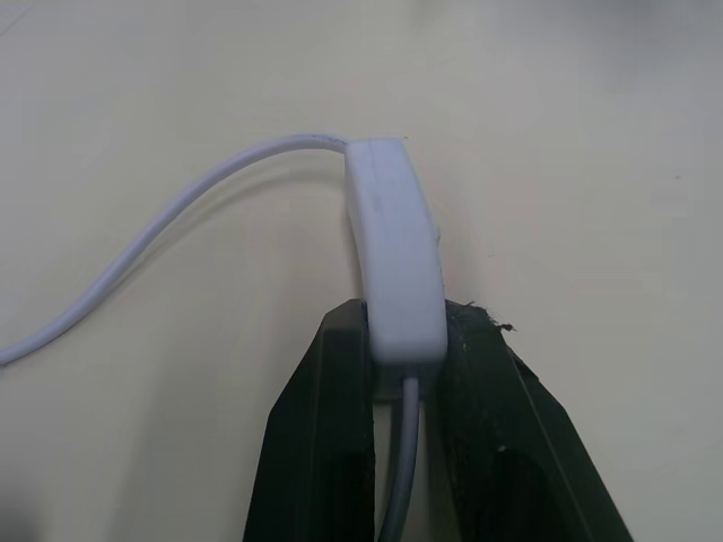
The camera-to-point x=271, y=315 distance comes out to 0.109 m.
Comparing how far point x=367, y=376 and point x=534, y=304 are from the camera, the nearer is point x=367, y=376.
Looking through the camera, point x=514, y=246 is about 0.115 m away.
